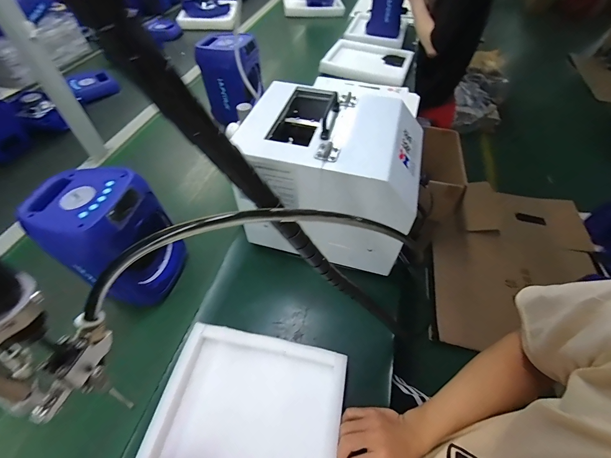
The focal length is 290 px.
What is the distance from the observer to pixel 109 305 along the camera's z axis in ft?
2.335

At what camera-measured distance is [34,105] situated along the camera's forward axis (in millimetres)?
997

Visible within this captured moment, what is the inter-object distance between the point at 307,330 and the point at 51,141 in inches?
56.24

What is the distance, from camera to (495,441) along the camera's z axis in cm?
36.5

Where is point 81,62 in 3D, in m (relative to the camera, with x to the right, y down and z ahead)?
(-1.053, -0.784, 1.362)

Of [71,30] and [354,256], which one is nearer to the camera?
[354,256]

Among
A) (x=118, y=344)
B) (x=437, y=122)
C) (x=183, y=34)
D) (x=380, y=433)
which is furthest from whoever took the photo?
(x=437, y=122)

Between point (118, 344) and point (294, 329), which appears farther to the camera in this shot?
point (118, 344)

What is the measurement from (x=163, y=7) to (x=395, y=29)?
137.3cm

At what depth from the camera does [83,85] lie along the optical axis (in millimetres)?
1136

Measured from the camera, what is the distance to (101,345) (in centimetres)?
22.2

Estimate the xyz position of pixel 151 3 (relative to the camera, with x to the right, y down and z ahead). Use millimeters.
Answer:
(-903, -1328, 1708)

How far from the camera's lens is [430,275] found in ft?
4.597

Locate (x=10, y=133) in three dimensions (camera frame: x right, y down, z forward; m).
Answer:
(-1.164, -0.378, 1.144)

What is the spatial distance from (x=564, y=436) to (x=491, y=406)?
21.3 centimetres

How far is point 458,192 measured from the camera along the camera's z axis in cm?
123.7

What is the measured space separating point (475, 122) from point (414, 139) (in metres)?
2.107

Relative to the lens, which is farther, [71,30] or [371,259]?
[71,30]

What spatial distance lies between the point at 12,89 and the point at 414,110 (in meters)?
1.600

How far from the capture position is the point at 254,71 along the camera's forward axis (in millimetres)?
1006

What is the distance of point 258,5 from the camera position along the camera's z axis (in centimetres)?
215.7

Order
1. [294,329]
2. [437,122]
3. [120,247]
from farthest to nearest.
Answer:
[437,122] > [294,329] > [120,247]

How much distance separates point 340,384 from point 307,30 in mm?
2174
